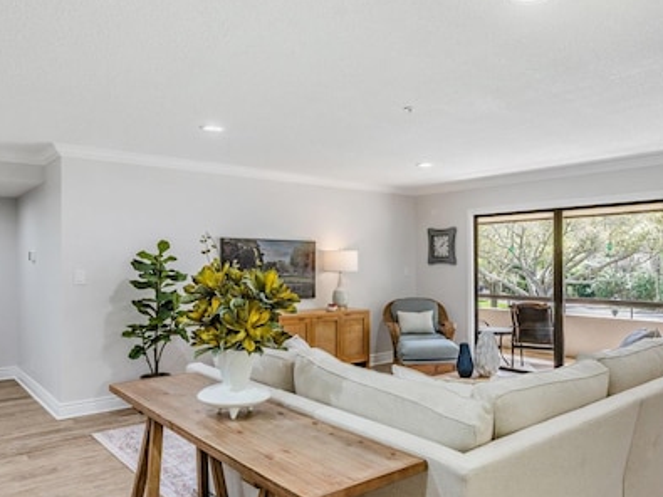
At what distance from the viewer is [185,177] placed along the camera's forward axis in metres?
5.36

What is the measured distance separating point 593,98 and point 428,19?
4.86 feet

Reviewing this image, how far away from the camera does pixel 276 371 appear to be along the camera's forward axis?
2436 mm

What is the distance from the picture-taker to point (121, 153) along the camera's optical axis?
4.95 m

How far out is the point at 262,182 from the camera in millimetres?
5871

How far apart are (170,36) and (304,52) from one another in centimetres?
58

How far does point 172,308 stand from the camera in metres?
4.72

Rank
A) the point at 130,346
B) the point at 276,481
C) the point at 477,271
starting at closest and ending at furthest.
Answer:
1. the point at 276,481
2. the point at 130,346
3. the point at 477,271

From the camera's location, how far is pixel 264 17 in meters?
2.28

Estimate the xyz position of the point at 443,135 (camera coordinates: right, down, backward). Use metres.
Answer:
(0.87, -0.86, -4.12)

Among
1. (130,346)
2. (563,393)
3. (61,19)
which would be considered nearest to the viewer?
(563,393)

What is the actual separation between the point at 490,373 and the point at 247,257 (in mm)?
2791

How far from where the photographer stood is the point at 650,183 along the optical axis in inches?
187

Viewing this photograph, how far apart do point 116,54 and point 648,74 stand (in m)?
2.66

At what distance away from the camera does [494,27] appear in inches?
89.0

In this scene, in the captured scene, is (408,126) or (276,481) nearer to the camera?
(276,481)

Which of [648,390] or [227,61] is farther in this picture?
[227,61]

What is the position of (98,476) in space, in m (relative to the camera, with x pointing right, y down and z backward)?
(-1.39, 1.38, -3.36)

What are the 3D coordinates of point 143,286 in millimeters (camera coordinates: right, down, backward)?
(-1550, 328, -4714)

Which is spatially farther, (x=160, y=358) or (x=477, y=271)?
(x=477, y=271)

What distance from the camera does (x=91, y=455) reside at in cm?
371

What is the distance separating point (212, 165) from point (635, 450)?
4.42 meters

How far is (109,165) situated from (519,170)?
3.91 m
